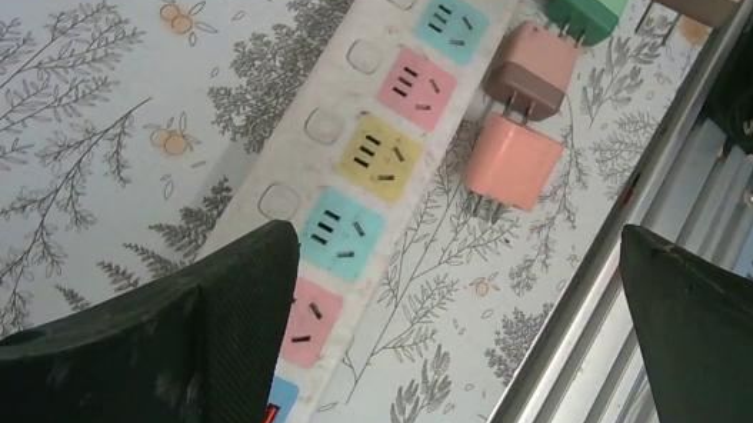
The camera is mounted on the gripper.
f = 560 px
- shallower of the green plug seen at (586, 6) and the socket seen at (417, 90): the socket
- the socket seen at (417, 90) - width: 3.4 cm
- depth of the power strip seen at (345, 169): 26.7 cm
